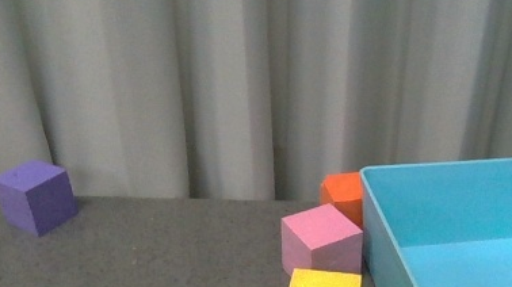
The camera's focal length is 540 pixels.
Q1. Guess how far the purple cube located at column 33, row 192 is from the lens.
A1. Estimated at 60.6 cm.

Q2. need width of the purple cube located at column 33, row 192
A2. My estimate is 8.5 cm.

